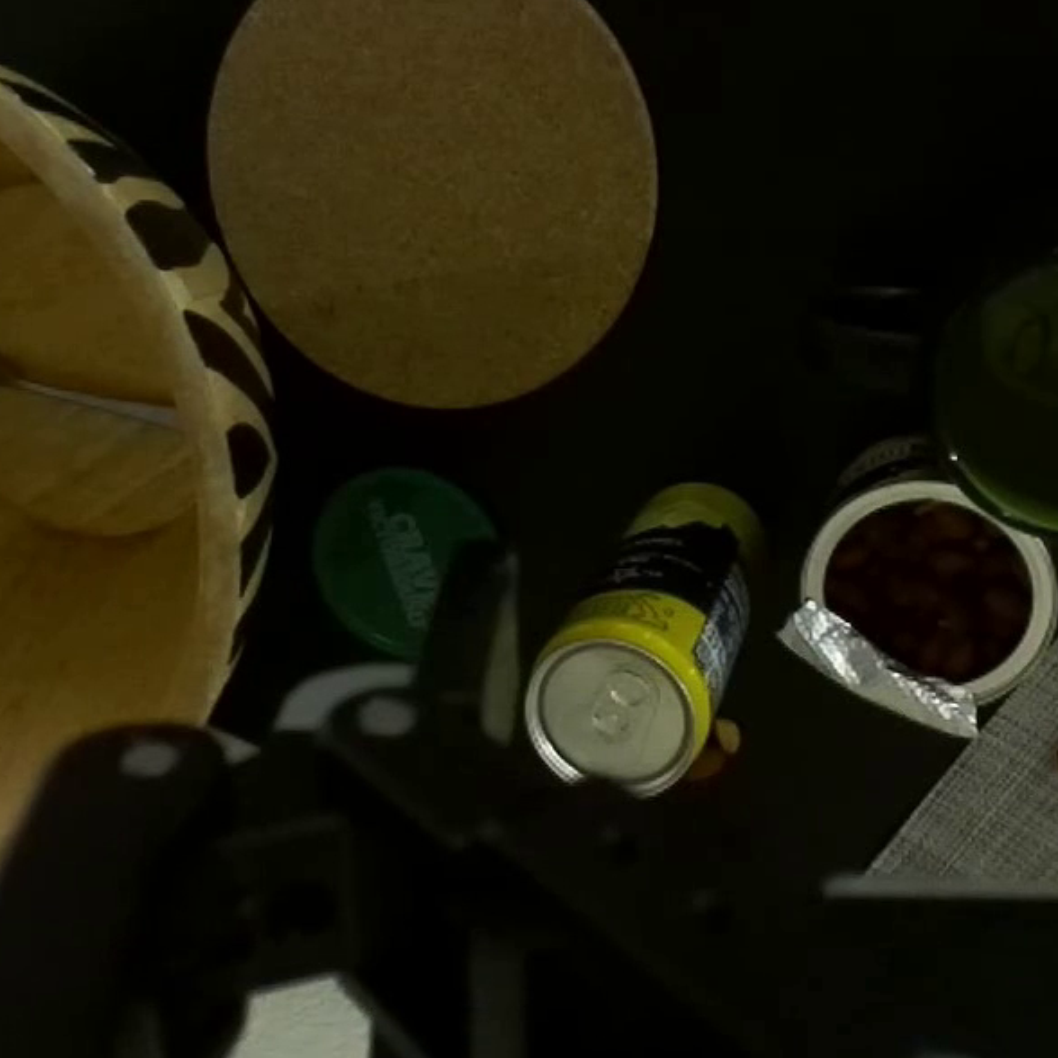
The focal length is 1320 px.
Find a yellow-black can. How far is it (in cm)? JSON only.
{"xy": [634, 663], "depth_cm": 39.0}
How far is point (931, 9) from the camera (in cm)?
45.3
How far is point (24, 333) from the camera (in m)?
0.571
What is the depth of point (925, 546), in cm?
46.3
